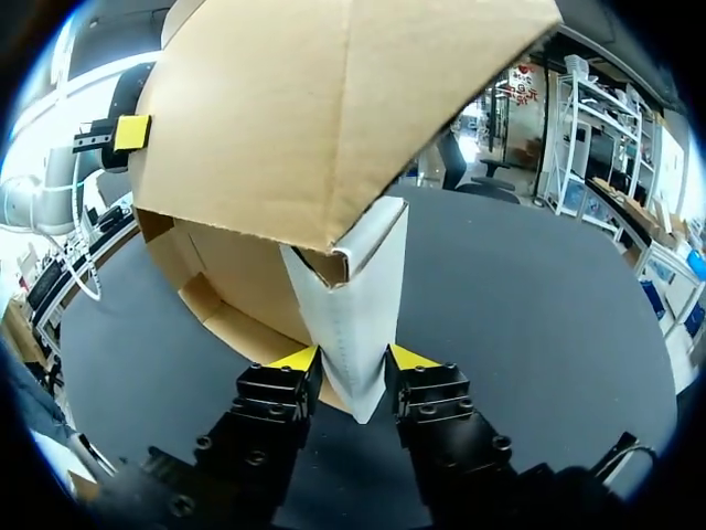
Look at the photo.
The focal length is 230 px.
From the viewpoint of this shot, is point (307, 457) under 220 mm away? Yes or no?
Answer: yes
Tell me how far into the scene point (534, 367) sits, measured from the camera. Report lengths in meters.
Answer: Its depth is about 0.14 m.
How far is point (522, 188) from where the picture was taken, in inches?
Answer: I'd say 99 in.
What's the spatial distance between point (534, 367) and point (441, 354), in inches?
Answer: Roughly 3 in.
